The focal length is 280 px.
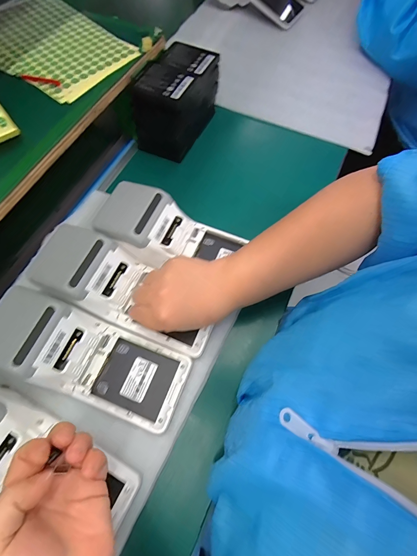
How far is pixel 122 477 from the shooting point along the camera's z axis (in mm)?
259

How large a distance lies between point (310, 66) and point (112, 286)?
0.54m

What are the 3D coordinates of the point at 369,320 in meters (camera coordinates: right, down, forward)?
(0.113, 0.030, 0.200)

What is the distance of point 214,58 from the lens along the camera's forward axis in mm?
399

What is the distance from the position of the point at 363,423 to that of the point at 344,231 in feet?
0.54

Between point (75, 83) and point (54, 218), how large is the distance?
0.17 m

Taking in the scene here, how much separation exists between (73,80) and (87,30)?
0.351 feet

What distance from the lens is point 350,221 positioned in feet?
0.84

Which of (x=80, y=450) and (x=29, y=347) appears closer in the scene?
(x=80, y=450)

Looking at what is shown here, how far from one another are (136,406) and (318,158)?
1.474ft

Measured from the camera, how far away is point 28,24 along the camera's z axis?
1.290ft

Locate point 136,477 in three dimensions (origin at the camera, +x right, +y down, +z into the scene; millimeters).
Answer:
(-67, 186, 264)

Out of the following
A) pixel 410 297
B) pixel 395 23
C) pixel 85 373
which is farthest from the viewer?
pixel 395 23

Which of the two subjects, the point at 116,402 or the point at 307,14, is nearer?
the point at 116,402

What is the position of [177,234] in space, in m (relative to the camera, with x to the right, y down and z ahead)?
(-0.037, -0.052, 0.333)

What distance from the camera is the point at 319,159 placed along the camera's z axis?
46.4 cm

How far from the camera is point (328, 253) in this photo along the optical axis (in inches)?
10.80

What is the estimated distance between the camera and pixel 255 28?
22.13 inches

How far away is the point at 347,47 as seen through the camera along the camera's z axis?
538mm

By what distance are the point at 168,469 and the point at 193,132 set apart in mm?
554

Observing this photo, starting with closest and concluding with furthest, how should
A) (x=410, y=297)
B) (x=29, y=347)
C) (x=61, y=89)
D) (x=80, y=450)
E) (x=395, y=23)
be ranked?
(x=410, y=297) < (x=80, y=450) < (x=29, y=347) < (x=61, y=89) < (x=395, y=23)

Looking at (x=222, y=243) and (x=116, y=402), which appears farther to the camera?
(x=222, y=243)

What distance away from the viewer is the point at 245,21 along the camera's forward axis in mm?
570
